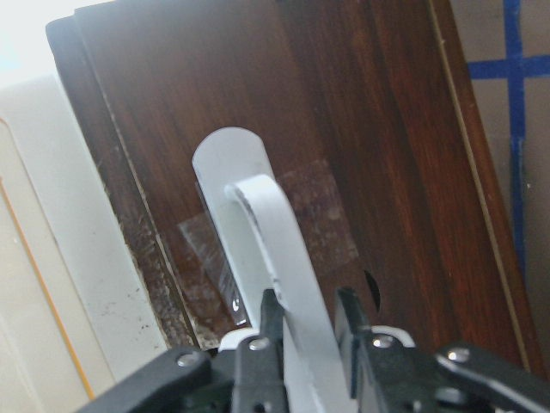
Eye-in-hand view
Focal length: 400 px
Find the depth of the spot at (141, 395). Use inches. 3.5in.
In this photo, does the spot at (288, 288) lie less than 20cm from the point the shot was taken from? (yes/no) Yes.
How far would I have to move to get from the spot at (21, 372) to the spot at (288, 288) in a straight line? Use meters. 0.143m.
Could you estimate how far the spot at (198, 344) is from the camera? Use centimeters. 20.1cm.
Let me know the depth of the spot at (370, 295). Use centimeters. 22.4cm.
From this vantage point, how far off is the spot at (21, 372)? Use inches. 7.4in.
